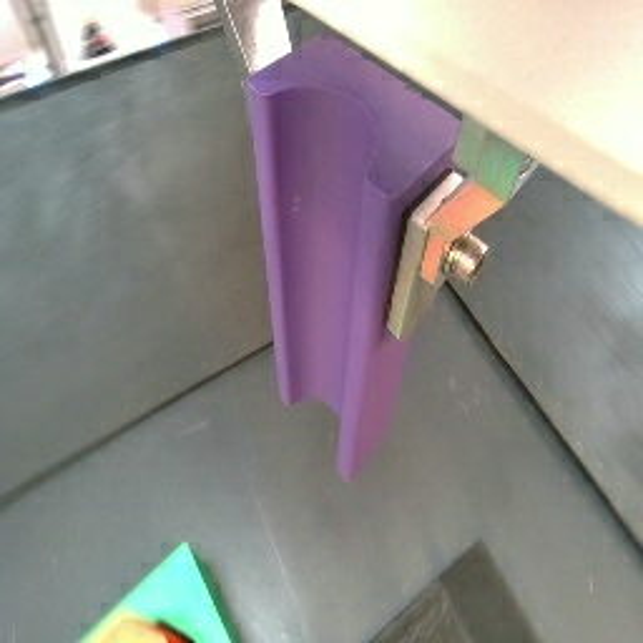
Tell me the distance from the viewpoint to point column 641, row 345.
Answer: about 31.3 cm
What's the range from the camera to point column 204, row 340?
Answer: about 36.1 cm
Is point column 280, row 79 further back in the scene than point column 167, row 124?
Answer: no
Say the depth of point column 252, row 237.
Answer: about 36.4 cm
